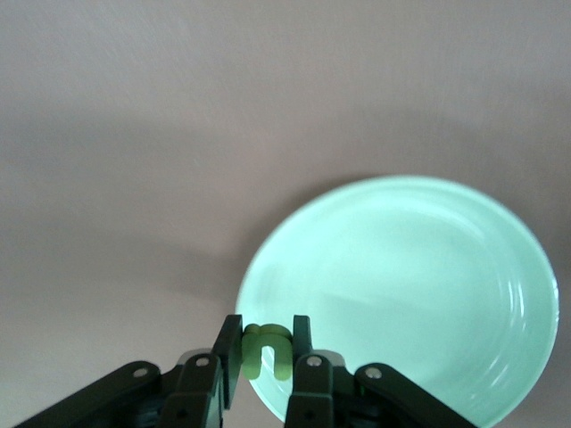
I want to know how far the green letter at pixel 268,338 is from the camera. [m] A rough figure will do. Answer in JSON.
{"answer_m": 0.15}
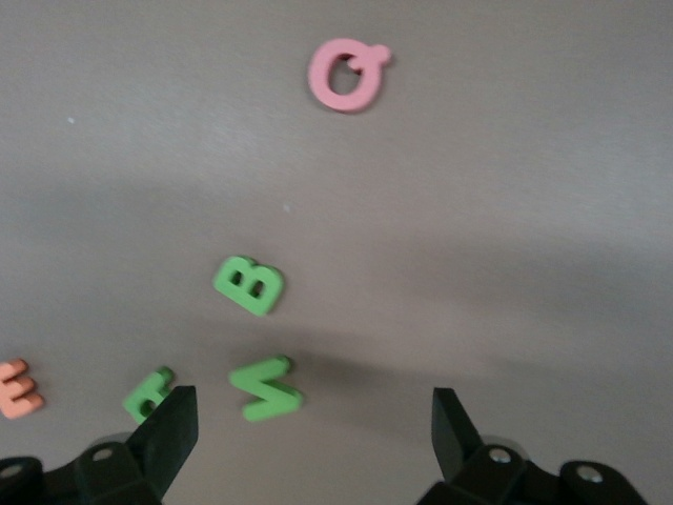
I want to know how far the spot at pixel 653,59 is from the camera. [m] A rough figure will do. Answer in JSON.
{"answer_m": 0.18}
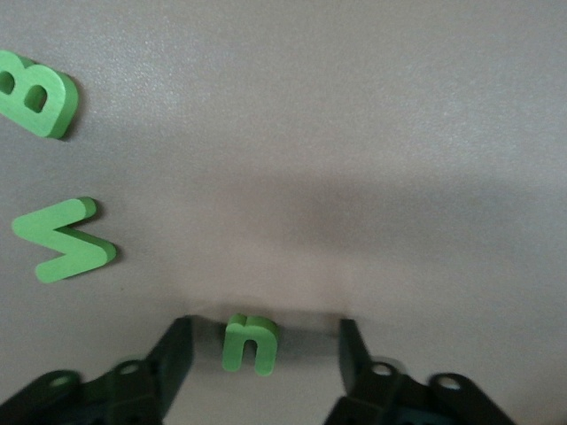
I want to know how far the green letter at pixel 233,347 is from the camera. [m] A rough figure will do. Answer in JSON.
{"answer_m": 0.15}
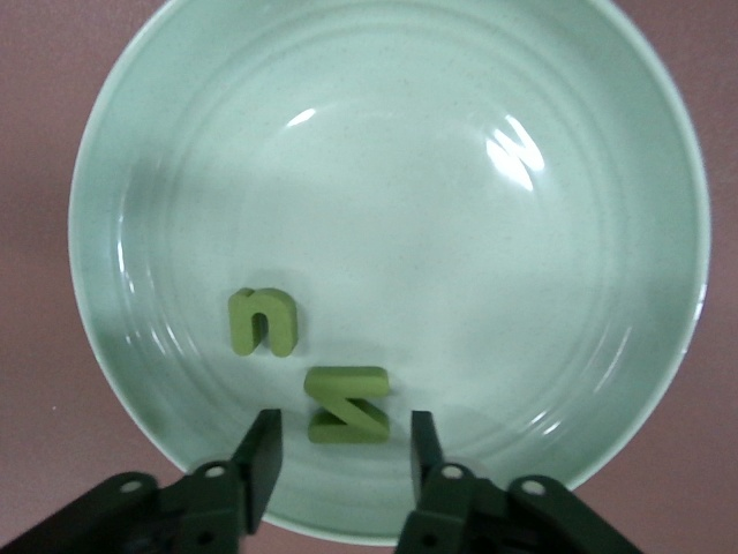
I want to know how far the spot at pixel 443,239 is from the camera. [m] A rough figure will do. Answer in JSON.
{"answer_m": 0.16}
